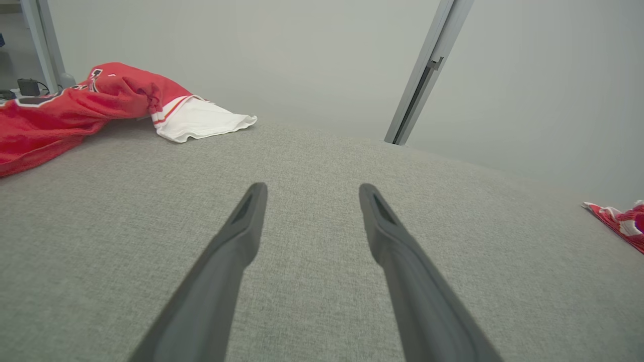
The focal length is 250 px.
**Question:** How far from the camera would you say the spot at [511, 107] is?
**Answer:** 0.687 m

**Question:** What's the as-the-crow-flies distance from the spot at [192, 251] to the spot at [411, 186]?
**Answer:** 0.259 m

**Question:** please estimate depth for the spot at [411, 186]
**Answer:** 0.322 m

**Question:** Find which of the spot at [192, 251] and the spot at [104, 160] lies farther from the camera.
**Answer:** the spot at [104, 160]

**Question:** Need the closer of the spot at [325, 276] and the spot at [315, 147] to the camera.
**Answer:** the spot at [325, 276]

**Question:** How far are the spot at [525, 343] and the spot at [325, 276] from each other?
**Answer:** 0.164 m

